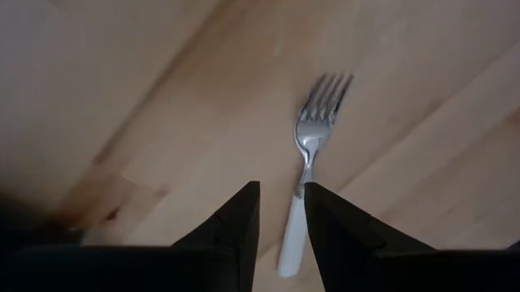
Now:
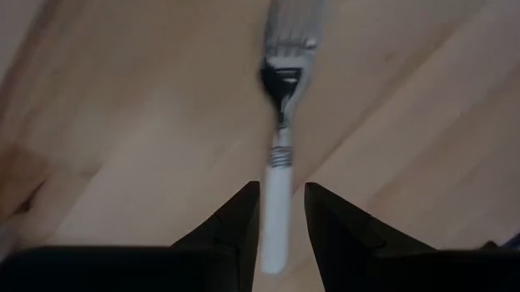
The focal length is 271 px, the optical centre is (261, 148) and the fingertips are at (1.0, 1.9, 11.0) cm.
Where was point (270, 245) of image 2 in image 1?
[287, 252]
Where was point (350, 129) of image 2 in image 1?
[359, 171]
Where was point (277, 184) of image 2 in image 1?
[300, 211]
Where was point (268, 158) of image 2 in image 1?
[294, 190]
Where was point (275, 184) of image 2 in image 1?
[297, 209]
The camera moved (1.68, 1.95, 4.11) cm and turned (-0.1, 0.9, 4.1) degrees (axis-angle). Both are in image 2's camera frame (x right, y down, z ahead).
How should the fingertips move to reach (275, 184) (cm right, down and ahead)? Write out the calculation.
Match in image 1: (297, 209)
Lens distortion: small
With the camera's turn undone = (297, 209) rotated by (0.1, -0.9, -4.1) degrees = (297, 206)
Shift in x = 297 - 275 = 22 px
Pixels from centre = 297 - 261 = 36 px
Depth = (focal length * move right - pixels from centre * move ahead) / shift = (271 * 1.68 - 36 * 4.11) / 22 = (455.28 - 147.96) / 22 = 307.32 / 22 = 14.0 cm
Right of the camera = (x - centre x) * depth / focal length = (275 - 261) * 14.0 / 271 = 0.7 cm
Down from the camera = (y - centre y) * depth / focal length = (184 - 148) * 14.0 / 271 = 1.9 cm
From the fingertips = (right, down, depth) - fingertips = (0.7, 1.9, 14.0) - (1.0, 1.9, 11.0) = (-0.3, 0.0, 3.0) cm
Between the fingers? no
